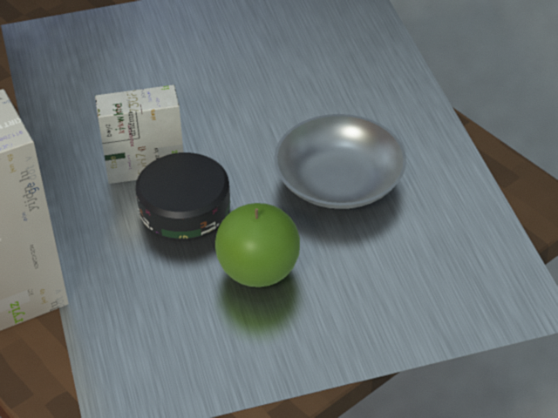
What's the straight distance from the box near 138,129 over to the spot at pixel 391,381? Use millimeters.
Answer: 759 mm
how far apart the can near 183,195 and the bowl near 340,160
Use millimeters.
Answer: 165 mm
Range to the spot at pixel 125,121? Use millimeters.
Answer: 1088 mm
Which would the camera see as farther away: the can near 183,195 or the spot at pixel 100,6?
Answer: the spot at pixel 100,6
